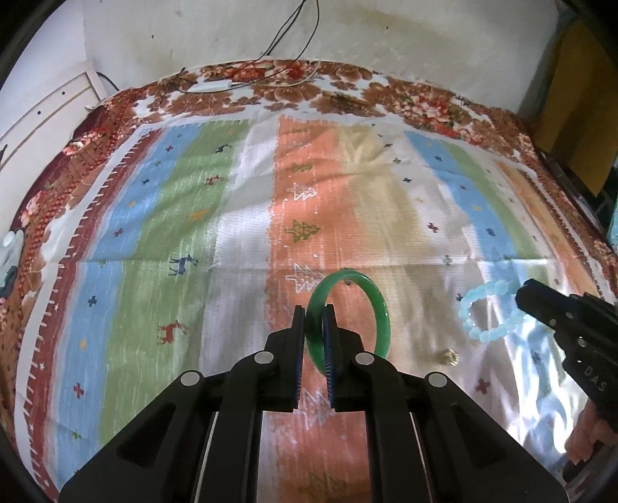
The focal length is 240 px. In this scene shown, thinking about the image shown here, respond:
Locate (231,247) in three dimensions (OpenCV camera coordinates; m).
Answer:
(-0.097, -0.010, 0.268)

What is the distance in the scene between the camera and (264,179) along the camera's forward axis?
0.348 m

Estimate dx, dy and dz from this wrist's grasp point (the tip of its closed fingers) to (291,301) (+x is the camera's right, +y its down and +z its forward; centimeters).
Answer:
(-2.3, 1.3, 10.9)

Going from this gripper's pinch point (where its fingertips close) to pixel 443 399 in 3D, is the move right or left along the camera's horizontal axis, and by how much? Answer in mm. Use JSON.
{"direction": "right", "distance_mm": 40}

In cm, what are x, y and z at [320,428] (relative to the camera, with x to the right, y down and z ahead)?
(0.6, 15.1, 16.7)

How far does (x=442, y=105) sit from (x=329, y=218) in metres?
0.763

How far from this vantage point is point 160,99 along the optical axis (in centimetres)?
52.6

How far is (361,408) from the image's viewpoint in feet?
0.216

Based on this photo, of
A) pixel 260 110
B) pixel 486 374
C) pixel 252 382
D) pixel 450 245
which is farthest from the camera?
pixel 260 110

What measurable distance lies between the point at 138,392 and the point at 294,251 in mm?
236

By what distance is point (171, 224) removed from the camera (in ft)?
0.907

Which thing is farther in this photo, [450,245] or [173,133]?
[173,133]

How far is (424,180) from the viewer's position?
1.283 ft

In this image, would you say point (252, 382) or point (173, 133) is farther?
point (173, 133)

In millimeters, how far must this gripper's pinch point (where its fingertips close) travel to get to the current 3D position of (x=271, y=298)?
116

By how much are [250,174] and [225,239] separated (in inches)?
5.34

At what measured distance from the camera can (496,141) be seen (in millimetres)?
645

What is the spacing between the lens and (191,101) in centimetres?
52.8

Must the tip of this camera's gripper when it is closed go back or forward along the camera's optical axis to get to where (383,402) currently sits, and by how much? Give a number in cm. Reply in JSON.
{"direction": "back", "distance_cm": 7.3}

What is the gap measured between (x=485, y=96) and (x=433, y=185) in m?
0.913

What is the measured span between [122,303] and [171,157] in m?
0.300

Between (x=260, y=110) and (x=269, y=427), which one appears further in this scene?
(x=260, y=110)

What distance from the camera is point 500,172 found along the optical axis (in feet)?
1.676

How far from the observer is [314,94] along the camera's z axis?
0.580 metres

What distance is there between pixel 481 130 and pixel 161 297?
3.470 feet

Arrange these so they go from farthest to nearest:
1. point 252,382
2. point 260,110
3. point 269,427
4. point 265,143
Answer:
point 260,110 > point 265,143 > point 269,427 > point 252,382

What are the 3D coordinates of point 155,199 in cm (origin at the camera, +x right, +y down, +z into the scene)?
(-24.6, -8.6, 30.3)
